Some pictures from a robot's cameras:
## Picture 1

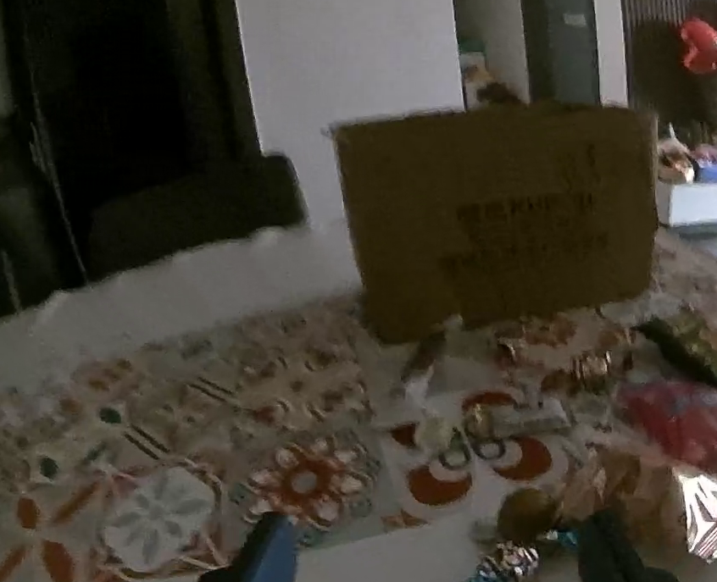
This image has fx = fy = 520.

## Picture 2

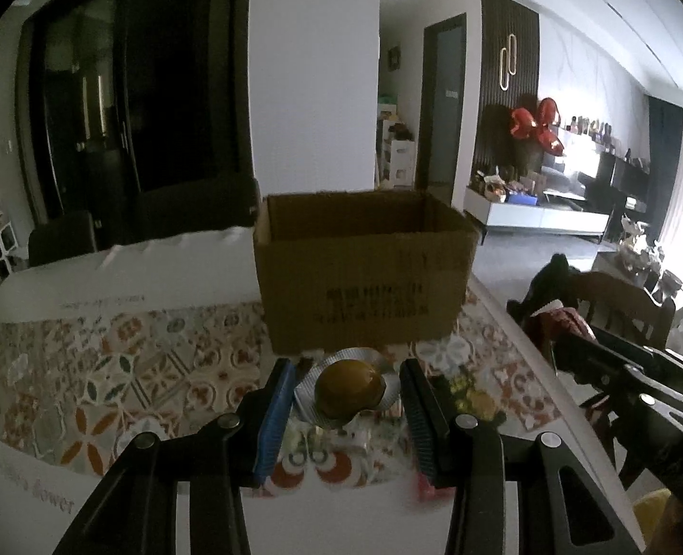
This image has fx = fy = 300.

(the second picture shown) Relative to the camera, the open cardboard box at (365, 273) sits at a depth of 28.9 cm.
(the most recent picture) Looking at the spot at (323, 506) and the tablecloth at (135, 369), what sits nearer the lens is the spot at (323, 506).
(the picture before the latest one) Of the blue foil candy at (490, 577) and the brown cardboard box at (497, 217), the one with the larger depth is the brown cardboard box.
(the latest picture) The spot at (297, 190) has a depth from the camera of 140.5 cm.
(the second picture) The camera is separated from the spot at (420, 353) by 34.9 cm.
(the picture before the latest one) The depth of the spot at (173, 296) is 60.0 cm.
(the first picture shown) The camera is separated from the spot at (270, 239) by 72.3 cm.
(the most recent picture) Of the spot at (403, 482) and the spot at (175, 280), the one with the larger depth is the spot at (175, 280).
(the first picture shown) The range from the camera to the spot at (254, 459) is 29.4 cm.
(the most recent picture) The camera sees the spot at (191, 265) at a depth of 52.9 cm.
